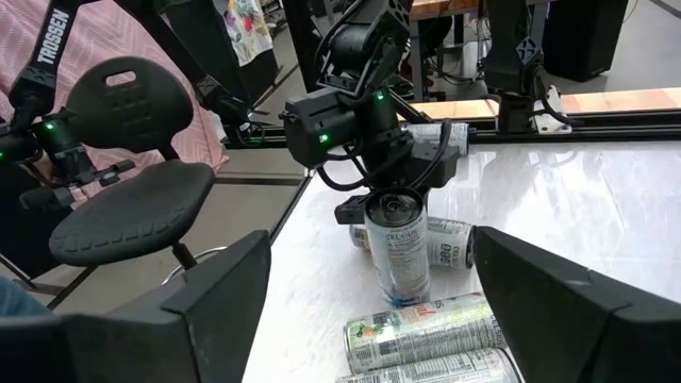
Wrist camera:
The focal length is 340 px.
Q: For a straight-on approach to the can at column 438, row 329, what lateral and vertical repositioning does the gripper need first in centimetres? Reply in plain English.
A: The planar move that aligns the end effector with the can at column 438, row 329 is 8.1 cm right and 17.7 cm down.
Q: quick check: the silver canned beverage at column 396, row 209 left or right of the tool tip
Reply in plain English.
A: Relative to the end effector, the silver canned beverage at column 396, row 209 falls on the right.
Q: What's the approach-axis offset to the can at column 438, row 329 from the fingertips in centimetres? Reply in plain English.
A: The forward offset of the can at column 438, row 329 from the gripper's fingertips along the tool axis is 15.7 cm.
Q: Along the approach direction, how far is the silver canned beverage at column 396, row 209 past the fingertips in centimetres? Reply in plain English.
A: The along-axis distance from the fingertips to the silver canned beverage at column 396, row 209 works out to 19.3 cm.
